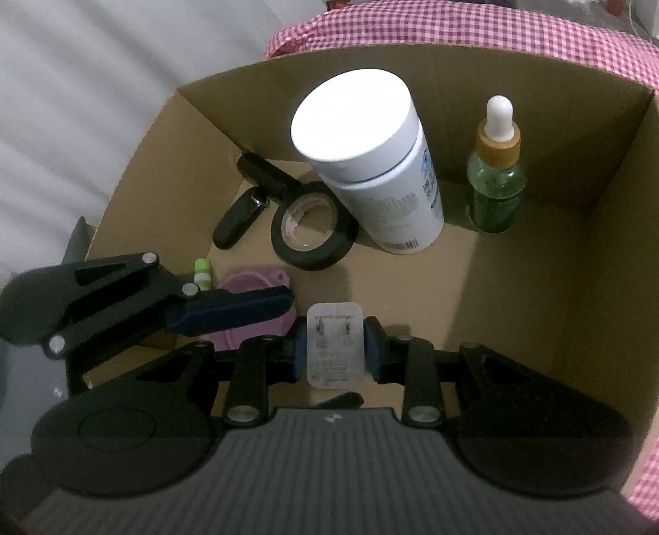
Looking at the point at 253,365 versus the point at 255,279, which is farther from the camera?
the point at 255,279

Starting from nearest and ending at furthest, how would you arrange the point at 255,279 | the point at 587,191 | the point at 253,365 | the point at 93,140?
the point at 253,365, the point at 587,191, the point at 255,279, the point at 93,140

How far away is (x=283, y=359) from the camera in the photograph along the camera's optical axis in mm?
93

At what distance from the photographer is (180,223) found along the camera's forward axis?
0.808 feet

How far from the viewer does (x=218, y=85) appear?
18.9 centimetres

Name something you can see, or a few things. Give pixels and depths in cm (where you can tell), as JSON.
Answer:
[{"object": "white charger", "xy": [336, 345], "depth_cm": 12.6}, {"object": "cardboard box", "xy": [609, 255]}]

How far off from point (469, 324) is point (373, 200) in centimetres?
9.9

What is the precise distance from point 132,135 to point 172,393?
3.794ft

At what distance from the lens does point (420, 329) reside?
18.2 cm

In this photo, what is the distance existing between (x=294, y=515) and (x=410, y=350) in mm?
65

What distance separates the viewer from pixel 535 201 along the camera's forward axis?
17.1cm

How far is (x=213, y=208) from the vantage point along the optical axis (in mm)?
271

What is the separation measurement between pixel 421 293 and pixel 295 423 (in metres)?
0.15

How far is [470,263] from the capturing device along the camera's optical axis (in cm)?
18.1

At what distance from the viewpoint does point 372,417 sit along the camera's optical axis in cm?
5.5

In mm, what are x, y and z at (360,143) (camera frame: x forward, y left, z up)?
(108, -9, 41)

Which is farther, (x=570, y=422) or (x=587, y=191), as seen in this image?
(x=587, y=191)

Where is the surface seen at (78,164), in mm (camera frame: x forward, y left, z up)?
(702, 832, 292)
